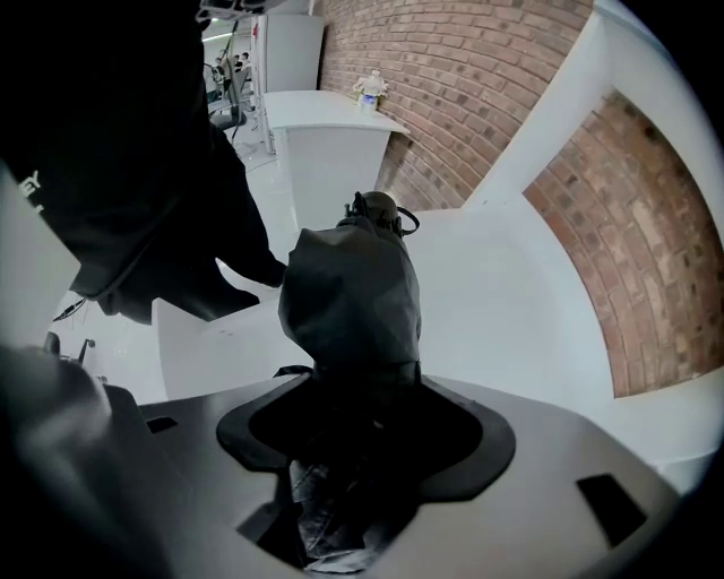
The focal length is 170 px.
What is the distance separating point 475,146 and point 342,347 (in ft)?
2.58

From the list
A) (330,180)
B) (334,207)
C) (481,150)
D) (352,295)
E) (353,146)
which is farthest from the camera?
(334,207)

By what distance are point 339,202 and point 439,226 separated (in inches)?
30.65

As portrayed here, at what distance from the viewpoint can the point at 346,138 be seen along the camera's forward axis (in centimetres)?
57.5

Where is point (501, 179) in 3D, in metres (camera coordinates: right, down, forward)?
(0.286, -0.231, 0.258)

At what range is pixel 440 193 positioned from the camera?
0.69m

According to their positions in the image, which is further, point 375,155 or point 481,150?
point 375,155

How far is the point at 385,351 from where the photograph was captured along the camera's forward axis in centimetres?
8.3

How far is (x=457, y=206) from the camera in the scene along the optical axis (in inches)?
25.03

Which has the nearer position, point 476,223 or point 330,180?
point 476,223

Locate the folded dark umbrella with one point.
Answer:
[352, 300]

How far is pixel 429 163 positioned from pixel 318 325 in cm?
90.0

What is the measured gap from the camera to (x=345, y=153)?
2.105 ft

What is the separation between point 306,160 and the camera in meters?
0.60

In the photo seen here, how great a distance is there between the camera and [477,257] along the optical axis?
0.29m

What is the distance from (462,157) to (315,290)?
2.613 ft

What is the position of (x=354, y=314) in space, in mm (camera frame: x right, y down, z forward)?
(-4, 11, 78)

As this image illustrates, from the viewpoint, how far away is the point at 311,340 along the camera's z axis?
8.3cm
